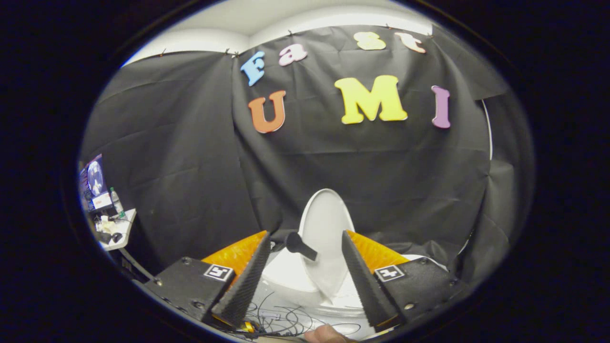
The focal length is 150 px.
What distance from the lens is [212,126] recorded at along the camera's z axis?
0.856 m

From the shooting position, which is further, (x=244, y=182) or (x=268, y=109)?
(x=244, y=182)

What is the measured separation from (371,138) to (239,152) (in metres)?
0.943

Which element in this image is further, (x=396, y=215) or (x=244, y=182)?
(x=244, y=182)

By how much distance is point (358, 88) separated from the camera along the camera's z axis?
2.390 ft

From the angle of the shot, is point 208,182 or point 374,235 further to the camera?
point 374,235

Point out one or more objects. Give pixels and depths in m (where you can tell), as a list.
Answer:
- toilet lid (327, 228)
- bottle (116, 203)
- black cloth wall (200, 157): 0.831 m
- small table (125, 228)

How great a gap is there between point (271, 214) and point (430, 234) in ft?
4.573

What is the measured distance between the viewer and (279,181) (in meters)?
1.137

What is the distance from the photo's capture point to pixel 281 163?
1.121 m

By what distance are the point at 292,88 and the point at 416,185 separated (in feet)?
3.669

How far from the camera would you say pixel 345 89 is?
0.759 m

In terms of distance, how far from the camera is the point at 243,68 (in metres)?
0.858

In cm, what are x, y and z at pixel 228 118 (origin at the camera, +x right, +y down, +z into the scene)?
(-59.1, -46.9, 94.8)

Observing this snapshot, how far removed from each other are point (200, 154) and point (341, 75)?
1067mm

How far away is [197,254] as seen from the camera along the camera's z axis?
806mm

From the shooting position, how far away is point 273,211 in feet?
4.261

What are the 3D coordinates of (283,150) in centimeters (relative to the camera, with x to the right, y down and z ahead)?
(-18.1, -18.8, 107.0)
